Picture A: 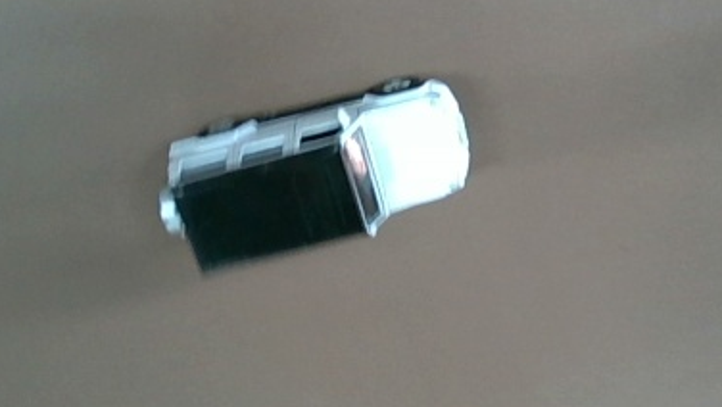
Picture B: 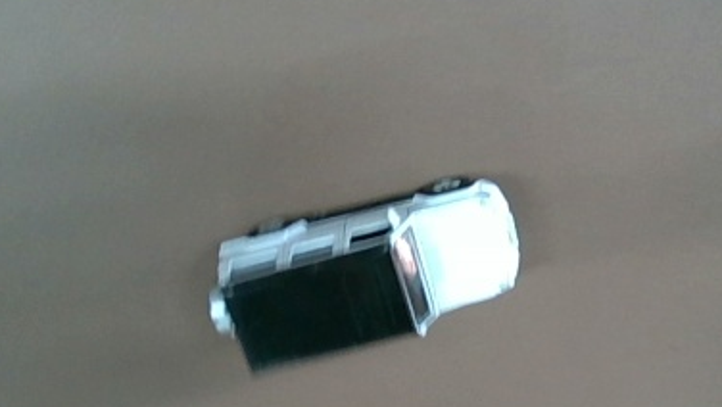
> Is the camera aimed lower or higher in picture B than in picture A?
higher
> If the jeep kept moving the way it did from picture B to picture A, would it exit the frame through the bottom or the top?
the top
